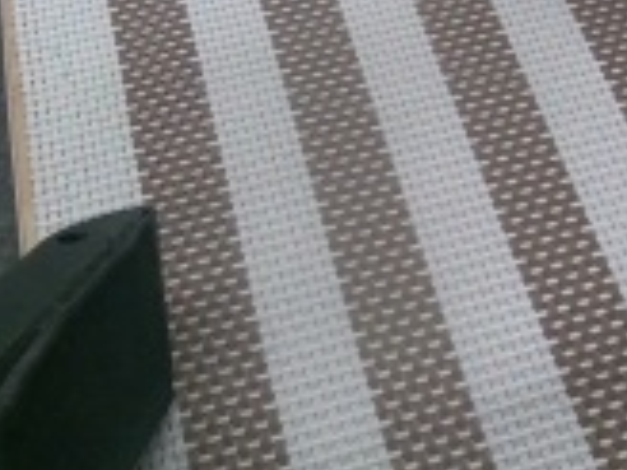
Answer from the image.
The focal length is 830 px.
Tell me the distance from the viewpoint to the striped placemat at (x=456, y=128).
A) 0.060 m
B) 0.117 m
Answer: B
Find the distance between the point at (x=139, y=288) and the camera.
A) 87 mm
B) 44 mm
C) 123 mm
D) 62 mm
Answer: A
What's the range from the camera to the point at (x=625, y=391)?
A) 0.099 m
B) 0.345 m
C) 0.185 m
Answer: A
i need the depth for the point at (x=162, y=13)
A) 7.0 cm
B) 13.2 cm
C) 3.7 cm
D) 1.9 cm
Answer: B
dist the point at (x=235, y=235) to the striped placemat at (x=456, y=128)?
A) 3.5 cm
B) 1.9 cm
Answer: A
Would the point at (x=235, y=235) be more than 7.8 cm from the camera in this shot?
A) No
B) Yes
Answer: B
